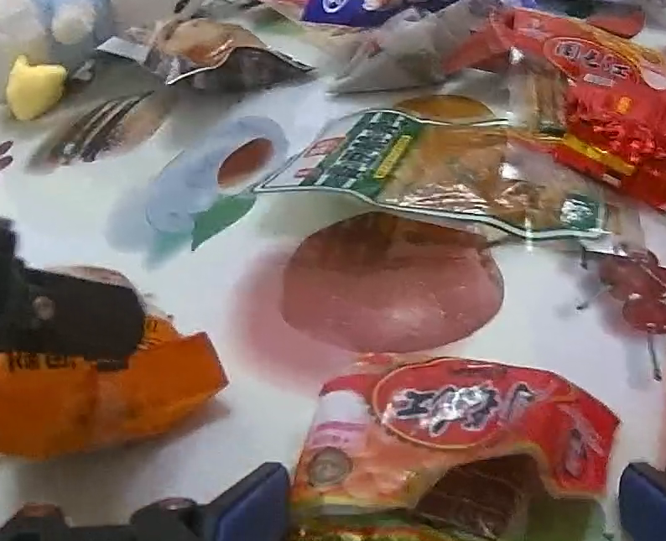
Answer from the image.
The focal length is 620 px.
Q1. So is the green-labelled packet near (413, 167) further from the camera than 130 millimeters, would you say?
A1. Yep.

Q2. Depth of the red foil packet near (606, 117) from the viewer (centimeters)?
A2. 25 centimeters.

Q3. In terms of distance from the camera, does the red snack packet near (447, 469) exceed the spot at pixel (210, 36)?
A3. Nope.

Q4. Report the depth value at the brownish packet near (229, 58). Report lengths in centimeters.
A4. 36 centimeters.

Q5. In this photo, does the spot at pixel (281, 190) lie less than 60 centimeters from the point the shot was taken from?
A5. Yep.

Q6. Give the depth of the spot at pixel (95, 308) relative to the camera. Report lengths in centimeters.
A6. 13 centimeters.

